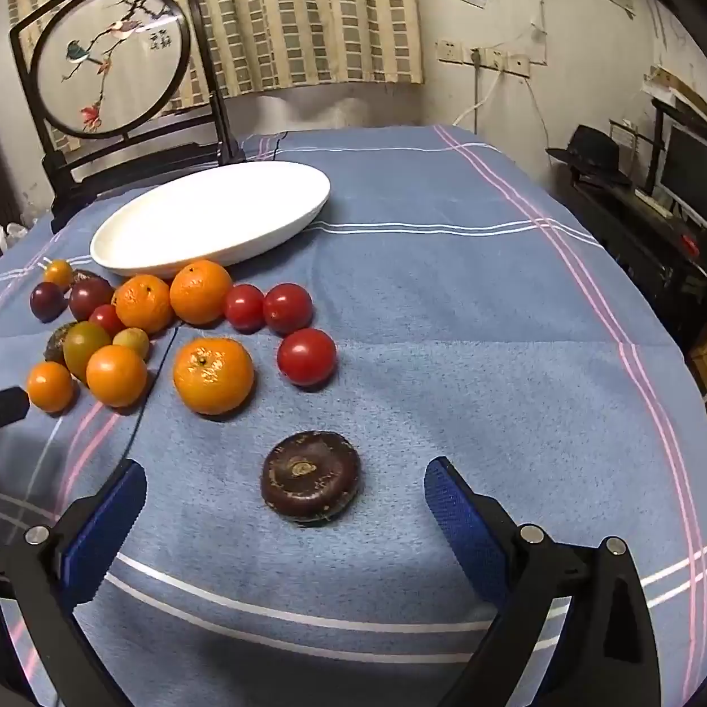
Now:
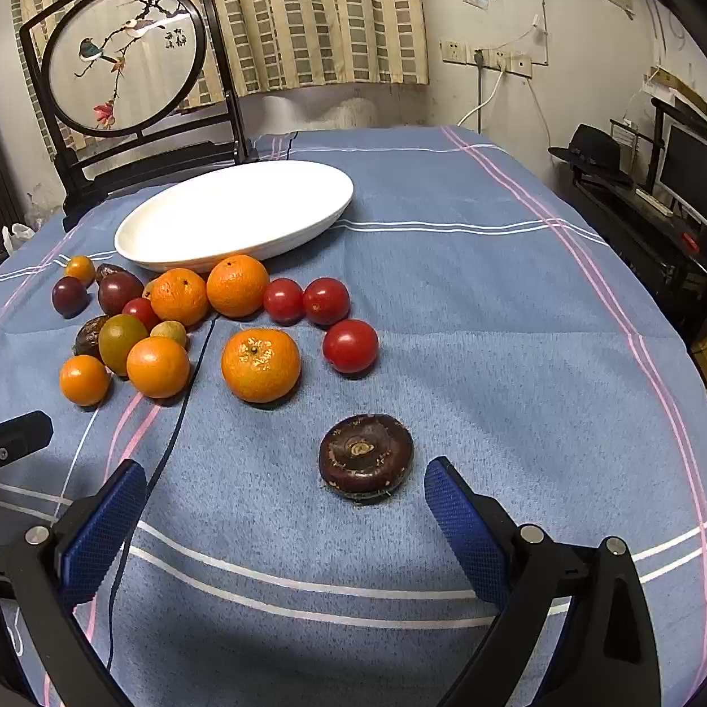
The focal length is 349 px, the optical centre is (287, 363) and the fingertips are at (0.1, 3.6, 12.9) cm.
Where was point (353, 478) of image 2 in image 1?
[291, 500]
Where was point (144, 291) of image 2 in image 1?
[113, 297]
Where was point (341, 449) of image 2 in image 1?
[282, 468]
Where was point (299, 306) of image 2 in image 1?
[258, 314]
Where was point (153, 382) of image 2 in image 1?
[109, 391]
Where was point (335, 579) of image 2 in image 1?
[271, 602]
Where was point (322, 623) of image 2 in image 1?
[257, 645]
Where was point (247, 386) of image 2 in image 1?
[194, 398]
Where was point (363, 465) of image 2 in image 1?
[301, 487]
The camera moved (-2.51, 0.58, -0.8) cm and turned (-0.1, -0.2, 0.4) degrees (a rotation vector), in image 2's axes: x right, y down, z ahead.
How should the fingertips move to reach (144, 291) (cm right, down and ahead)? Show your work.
In image 1: (113, 297)
Lens distortion: too large to triangulate
Depth by eye ~ 26.2 cm
Right of the camera ~ -11.6 cm
Down from the camera ~ -5.9 cm
From the fingertips = (right, down, depth) - fingertips = (-11.6, -5.9, 26.2) - (0.1, 3.6, 12.9) = (-11.7, -9.5, 13.3) cm
Would closing now pinch that exact spot? no
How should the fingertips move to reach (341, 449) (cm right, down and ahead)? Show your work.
In image 1: (282, 468)
Lens distortion: small
Without the rotation = (282, 468) rotated by (0.1, 0.2, -0.4) degrees = (284, 467)
Parallax in x = 284 - 341 = -57 px
Pixels from centre = 284 - 287 = -3 px
Depth = (focal length * move right - pixels from centre * move ahead) / parallax = (349 * (-2.51) - (-3) * (-0.8)) / (-57) = (-875.99 - 2.4) / (-57) = -878.39 / (-57) = 15.4 cm
Right of the camera ~ 2.5 cm
Down from the camera ~ 3.9 cm
From the fingertips = (right, down, depth) - fingertips = (2.5, 3.9, 15.4) - (0.1, 3.6, 12.9) = (2.4, 0.3, 2.5) cm
Would closing now pinch that exact spot? no
